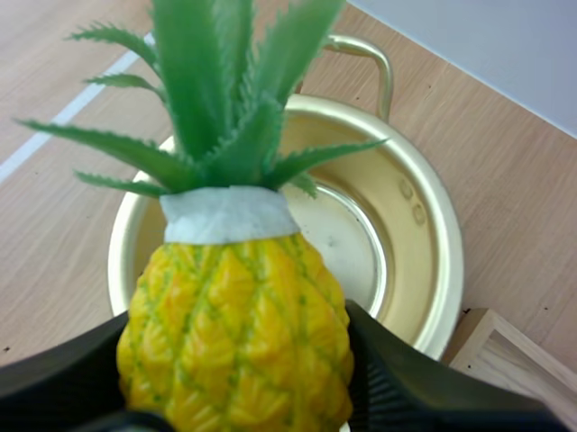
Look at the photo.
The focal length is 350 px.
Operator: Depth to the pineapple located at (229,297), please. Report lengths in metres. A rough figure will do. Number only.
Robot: 0.07
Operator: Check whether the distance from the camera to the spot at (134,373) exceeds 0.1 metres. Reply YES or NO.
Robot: NO.
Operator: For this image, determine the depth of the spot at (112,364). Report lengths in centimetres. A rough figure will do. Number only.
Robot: 8
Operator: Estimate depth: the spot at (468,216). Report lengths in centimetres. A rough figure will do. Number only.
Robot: 23
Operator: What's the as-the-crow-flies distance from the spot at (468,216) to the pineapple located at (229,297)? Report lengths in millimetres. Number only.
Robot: 209
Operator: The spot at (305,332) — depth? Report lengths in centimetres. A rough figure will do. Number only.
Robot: 7
